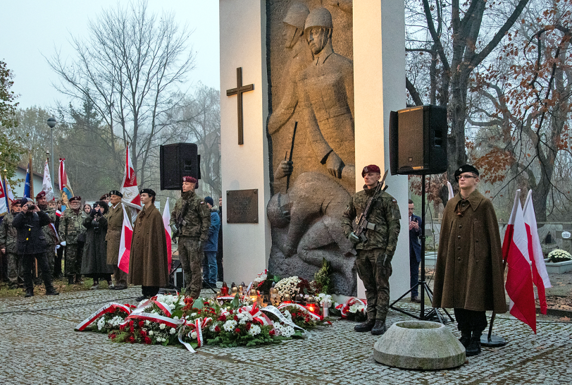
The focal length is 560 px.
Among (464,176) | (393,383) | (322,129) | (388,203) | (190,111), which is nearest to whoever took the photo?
(393,383)

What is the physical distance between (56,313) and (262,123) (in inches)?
170

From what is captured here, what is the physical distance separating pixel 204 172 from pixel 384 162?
31.3 m

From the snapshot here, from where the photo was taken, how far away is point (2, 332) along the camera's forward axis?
6695 millimetres

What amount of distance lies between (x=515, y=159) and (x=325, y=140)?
7.18 metres

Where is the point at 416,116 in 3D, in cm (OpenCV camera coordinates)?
(154, -90, 658)

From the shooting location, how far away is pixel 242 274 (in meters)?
9.56

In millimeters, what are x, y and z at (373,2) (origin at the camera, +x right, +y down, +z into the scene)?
(1174, -2557, 7469)

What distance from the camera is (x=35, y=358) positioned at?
17.5 feet

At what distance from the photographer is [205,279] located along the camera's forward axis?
10.5 metres

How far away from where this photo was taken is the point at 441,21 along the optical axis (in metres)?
15.4

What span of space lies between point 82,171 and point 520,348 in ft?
101

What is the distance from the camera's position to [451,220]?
5461mm

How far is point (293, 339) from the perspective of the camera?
607 centimetres

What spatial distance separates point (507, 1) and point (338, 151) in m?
9.93

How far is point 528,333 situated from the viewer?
6133 mm

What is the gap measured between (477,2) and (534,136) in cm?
409

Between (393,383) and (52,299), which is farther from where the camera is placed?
(52,299)

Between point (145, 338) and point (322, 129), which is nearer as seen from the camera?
point (145, 338)

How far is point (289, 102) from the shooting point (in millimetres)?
8836

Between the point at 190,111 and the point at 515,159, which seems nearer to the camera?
the point at 515,159

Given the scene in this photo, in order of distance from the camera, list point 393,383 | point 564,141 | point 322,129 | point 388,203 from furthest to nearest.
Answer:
point 564,141 → point 322,129 → point 388,203 → point 393,383

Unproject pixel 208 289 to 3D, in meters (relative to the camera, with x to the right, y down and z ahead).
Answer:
(-1.43, 1.78, 10.26)
